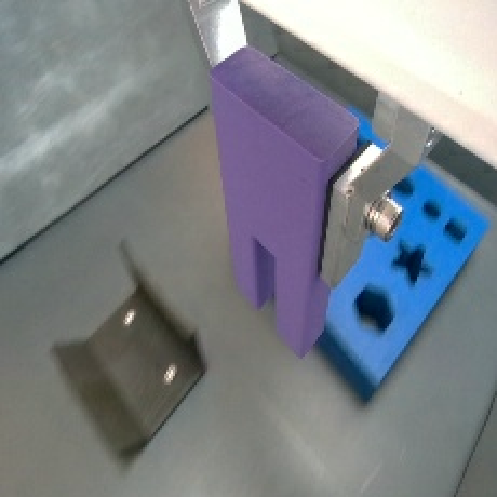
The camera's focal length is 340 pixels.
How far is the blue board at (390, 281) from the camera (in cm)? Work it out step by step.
Physical span ≈ 22.9 cm
Endpoints: (333, 364), (451, 194)
Span in pixels = √((451 − 333)² + (364 − 194)²) = 207 px
Distance from the camera = focal length × physical span ÷ span in pixels = 340 × 22.9 ÷ 207 = 37.6 cm
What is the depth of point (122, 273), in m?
0.43
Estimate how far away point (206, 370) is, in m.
0.38
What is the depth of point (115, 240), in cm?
45.0
